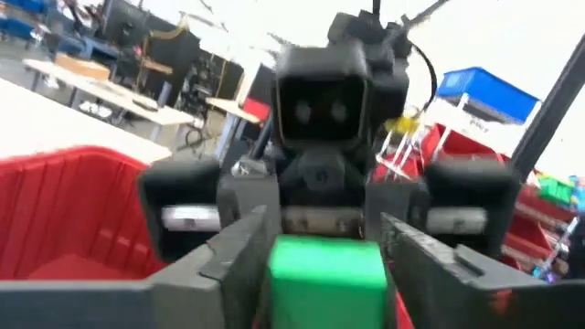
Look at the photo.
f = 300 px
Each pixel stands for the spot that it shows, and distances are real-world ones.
point-to-point distance the spot at (459, 228)–the spot at (460, 198): 1.6 centimetres
the spot at (195, 104) / the spot at (147, 275) distance: 448.5 centimetres
distance the spot at (469, 124) to the spot at (454, 208): 245.7 centimetres
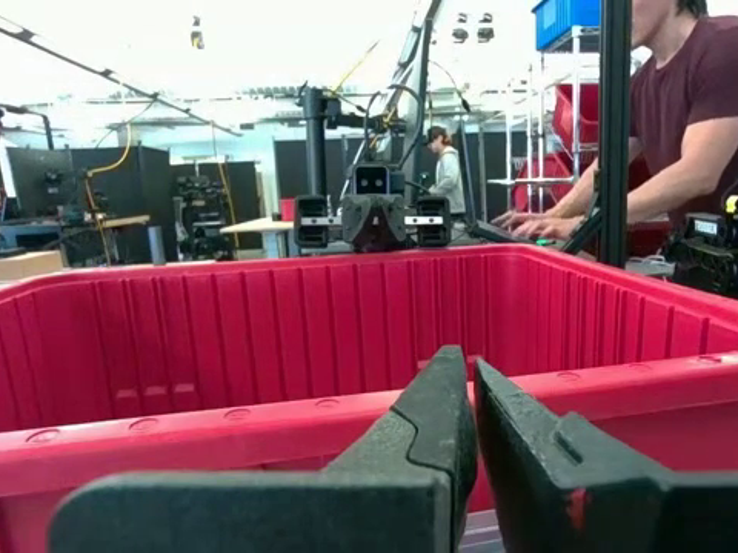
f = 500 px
point-to-point distance the spot at (265, 438)–the spot at (131, 386): 46.2 centimetres
the spot at (2, 403) / the spot at (575, 86) distance: 228.7 centimetres
distance the spot at (74, 31) to the spot at (294, 413): 515.8 centimetres
